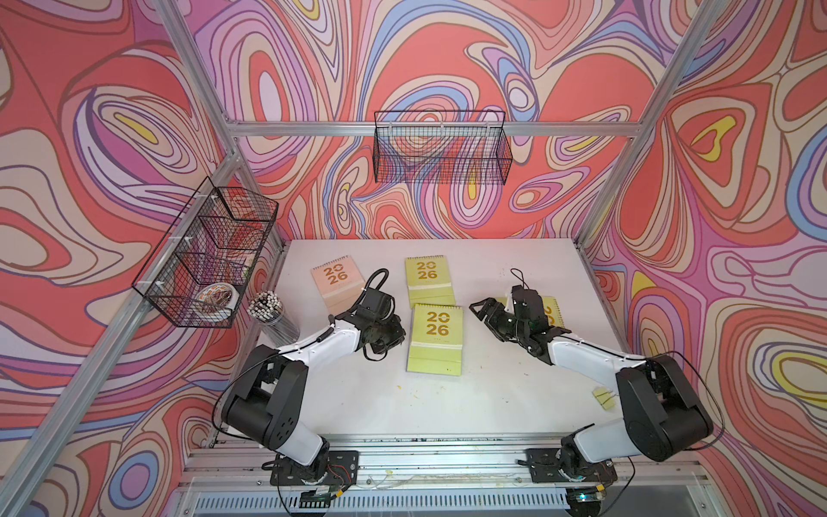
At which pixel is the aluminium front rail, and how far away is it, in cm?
(487, 478), 74.0 cm
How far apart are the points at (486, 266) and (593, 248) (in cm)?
42.6
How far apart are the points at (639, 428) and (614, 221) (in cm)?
80.2
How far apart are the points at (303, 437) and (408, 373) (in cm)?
36.4
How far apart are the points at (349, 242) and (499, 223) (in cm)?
58.9
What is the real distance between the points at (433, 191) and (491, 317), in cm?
51.5
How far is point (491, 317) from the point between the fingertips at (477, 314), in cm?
11.1
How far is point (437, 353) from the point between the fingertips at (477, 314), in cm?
16.1
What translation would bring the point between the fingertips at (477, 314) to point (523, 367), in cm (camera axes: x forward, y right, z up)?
-0.2, 13.3, -15.3
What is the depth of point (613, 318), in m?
1.068
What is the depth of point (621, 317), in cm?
103.6
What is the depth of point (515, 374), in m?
0.901
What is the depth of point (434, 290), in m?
1.085
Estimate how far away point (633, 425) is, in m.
0.465
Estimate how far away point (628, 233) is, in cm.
101.3
